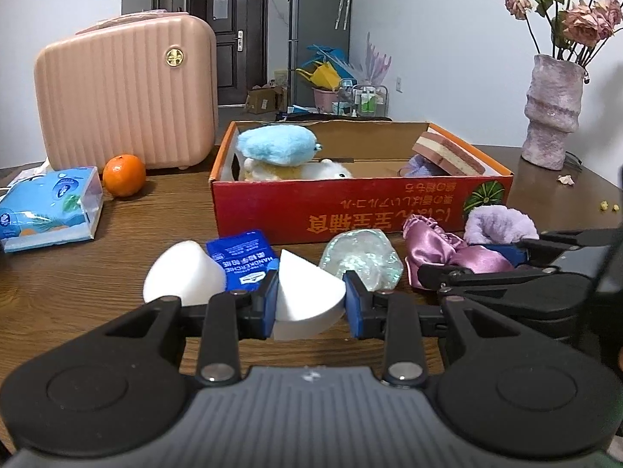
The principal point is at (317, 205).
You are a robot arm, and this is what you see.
pos of the blue tissue packet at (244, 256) relative to cam, x forward, y right, z up, in centimetres
Answer: (25.4, -5.6, -4.6)
What is the position of the blue plush expressed in the camera frame? Axes: x forward, y right, z up. Answer in centimetres.
Answer: (31.3, -3.0, 5.3)
Using the camera axes x forward, y right, z up, what are the x, y, z coordinates of the tissue pack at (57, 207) in centimetres?
Answer: (26.7, -27.5, -0.9)
